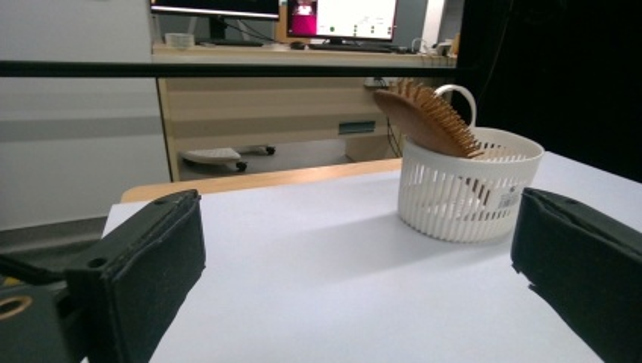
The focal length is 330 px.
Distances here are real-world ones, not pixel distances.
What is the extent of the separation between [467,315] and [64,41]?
1.40 metres

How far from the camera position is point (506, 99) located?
1.48 meters

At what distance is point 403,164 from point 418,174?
0.03 meters

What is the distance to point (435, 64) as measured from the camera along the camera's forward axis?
1.69m

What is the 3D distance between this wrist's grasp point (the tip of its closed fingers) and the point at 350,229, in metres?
0.28

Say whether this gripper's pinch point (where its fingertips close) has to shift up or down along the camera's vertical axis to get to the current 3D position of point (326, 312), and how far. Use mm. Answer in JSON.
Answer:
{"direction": "down", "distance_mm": 99}

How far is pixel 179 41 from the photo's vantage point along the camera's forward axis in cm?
124.8

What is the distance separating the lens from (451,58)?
1.71 metres

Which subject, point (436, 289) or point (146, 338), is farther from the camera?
point (436, 289)

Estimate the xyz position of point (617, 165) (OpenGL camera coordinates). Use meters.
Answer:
(1.113, 0.060, -1.227)

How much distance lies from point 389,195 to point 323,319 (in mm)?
246

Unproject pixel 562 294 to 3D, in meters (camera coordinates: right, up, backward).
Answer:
(0.058, -0.027, -0.078)

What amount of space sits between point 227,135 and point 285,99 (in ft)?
1.01

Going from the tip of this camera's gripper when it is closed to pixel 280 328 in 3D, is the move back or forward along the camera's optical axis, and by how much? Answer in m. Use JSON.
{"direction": "forward", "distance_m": 0.136}

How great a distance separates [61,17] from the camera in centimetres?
106.3

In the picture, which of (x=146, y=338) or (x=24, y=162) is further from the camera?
(x=24, y=162)

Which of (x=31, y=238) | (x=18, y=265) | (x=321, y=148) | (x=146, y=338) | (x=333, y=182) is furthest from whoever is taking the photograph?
(x=321, y=148)

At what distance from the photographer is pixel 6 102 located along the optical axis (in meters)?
1.10

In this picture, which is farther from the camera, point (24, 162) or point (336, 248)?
point (24, 162)

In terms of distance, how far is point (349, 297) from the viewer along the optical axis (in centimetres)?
28.4

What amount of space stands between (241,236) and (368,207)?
6.67 inches

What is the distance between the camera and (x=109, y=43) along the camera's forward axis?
1.14 metres

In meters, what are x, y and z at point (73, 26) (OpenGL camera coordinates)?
(-0.824, 0.516, -1.082)

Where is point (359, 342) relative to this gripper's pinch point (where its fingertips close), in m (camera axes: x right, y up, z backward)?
(0.019, -0.112, -0.128)

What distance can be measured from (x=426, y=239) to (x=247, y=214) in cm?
21.2

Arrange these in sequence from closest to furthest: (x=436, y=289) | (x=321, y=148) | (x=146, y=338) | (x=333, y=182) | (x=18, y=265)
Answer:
(x=146, y=338)
(x=436, y=289)
(x=333, y=182)
(x=18, y=265)
(x=321, y=148)

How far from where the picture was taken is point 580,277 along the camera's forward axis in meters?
0.07
